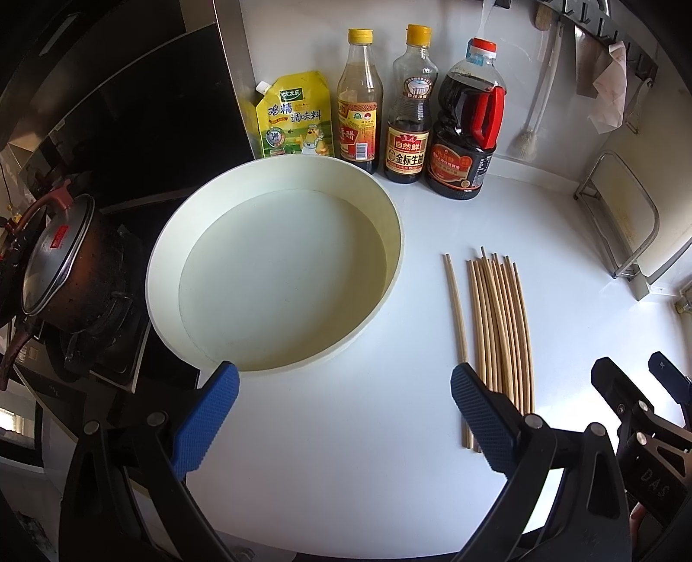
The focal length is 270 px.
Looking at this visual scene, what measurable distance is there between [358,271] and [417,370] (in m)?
0.126

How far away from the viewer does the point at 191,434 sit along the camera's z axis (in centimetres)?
6.3

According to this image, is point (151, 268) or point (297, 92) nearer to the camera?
point (151, 268)

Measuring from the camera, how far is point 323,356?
7.61 inches

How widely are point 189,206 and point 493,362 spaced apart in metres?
0.425

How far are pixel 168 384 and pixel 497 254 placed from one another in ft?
1.545

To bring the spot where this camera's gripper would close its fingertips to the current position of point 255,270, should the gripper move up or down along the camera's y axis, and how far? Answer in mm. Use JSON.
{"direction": "up", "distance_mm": 57}

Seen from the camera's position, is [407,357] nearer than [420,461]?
No

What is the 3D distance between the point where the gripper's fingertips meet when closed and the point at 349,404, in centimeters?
14.3

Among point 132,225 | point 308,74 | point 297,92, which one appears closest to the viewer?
point 308,74

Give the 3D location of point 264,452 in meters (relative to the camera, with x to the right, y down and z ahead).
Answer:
(-0.082, 0.166, 0.224)

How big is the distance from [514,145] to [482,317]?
35.3 centimetres

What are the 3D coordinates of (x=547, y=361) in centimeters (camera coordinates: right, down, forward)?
(25.6, 9.1, 25.4)

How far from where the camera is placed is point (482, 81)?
0.745 feet

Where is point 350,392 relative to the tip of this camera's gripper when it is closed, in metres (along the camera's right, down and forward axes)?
(0.005, 0.069, 0.124)

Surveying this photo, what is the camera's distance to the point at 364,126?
1.070 ft

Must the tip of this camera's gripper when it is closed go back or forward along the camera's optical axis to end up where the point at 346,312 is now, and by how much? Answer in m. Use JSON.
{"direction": "forward", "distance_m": 0.141}

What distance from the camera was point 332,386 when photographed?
10.16 inches

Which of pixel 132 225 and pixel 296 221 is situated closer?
pixel 296 221

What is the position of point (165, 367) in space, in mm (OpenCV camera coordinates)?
(-228, 99, 270)

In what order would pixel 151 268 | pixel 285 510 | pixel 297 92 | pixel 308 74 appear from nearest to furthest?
pixel 285 510, pixel 151 268, pixel 308 74, pixel 297 92

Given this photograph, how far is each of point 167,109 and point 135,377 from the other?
0.399 meters

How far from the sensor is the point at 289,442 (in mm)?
230

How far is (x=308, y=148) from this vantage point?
397 mm

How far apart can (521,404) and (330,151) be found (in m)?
0.464

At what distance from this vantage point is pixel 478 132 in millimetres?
287

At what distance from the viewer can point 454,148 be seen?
1.022 ft
